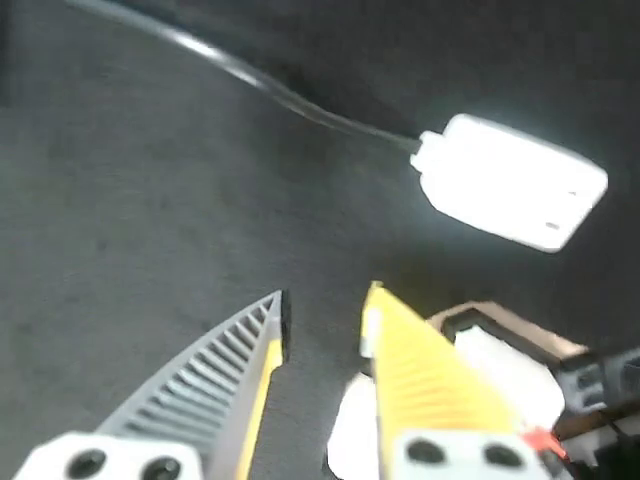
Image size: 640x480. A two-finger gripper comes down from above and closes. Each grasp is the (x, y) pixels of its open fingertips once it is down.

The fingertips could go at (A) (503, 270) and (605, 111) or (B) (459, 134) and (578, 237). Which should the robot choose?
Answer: A

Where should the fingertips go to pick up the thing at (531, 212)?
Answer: [[470, 255], [565, 106]]

